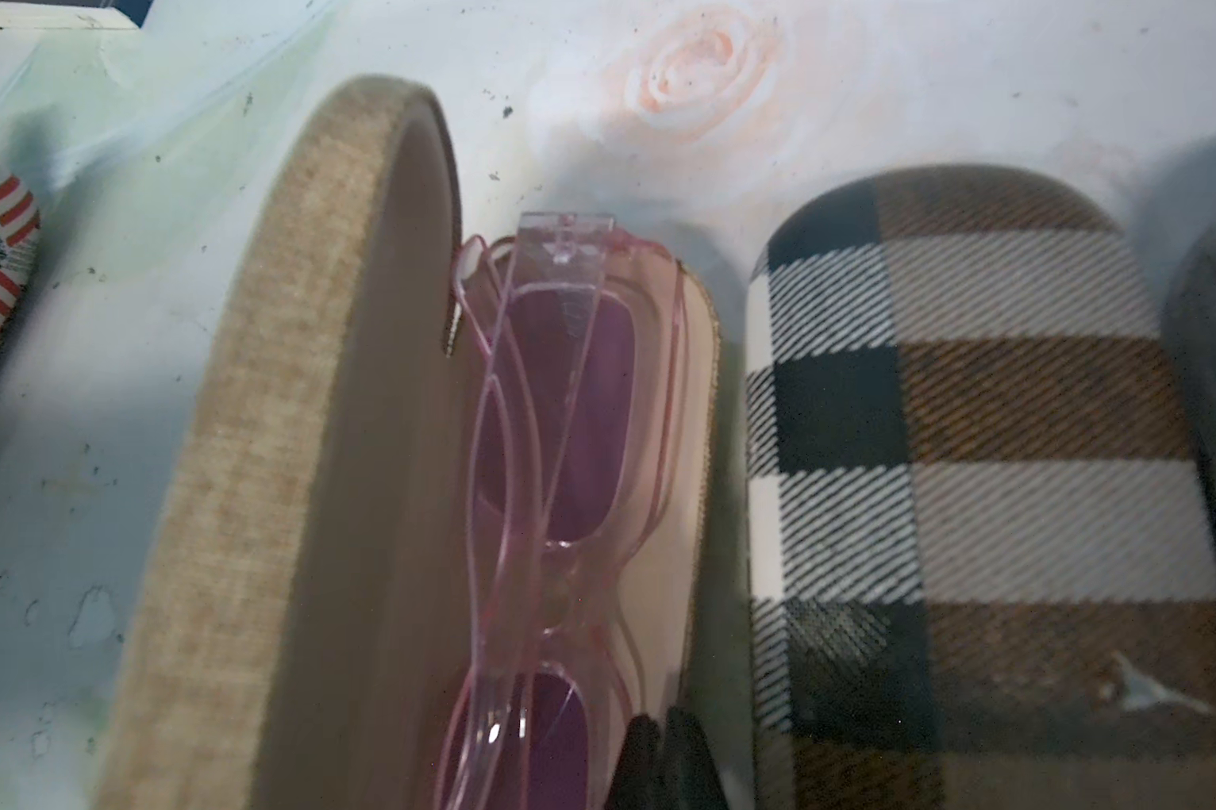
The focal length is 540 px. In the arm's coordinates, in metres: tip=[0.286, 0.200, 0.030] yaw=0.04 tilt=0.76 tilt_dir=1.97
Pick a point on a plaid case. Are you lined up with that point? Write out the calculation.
Plaid case: pixel (999, 729)
Spot straight below the gripper: (686, 705)
Offset right in the image ≈ 0.050 m
Offset up in the image ≈ 0.008 m (as if seen from straight overhead; perspective puts the point's pixel below the landing spot)
Image right, in the arm's axes = (cos(yaw), sin(yaw)) = (cos(0.04), sin(0.04)) = (0.999, 0.040)
Image up, in the arm's axes = (-sin(yaw), cos(yaw)) = (-0.040, 0.999)
Move = offset right · image right + offset up · image up = 0.050 · (0.999, 0.040) + 0.008 · (-0.040, 0.999) = (0.050, 0.010) m
Goal = tip + move = (0.286, 0.200) + (0.050, 0.010) = (0.336, 0.210) m
Distance to move = √(0.050² + 0.010²) = 0.051 m
Lined up (within 0.02 m)? 0.051 ≥ 0.02, so no
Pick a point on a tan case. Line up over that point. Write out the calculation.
Tan case: pixel (344, 277)
Spot straight below the gripper: (686, 705)
Offset right in the image ≈ -0.025 m
Offset up in the image ≈ 0.060 m
Image right, in the arm's axes = (cos(yaw), sin(yaw)) = (cos(0.04), sin(0.04)) = (0.999, 0.040)
Image up, in the arm's axes = (-sin(yaw), cos(yaw)) = (-0.040, 0.999)
Move = offset right · image right + offset up · image up = -0.025 · (0.999, 0.040) + 0.060 · (-0.040, 0.999) = (-0.027, 0.059) m
Goal = tip + move = (0.286, 0.200) + (-0.027, 0.059) = (0.259, 0.259) m
Distance to move = √((-0.027)² + 0.059²) = 0.065 m
Lined up already (within 0.02 m)? 0.065 ≥ 0.02, so no
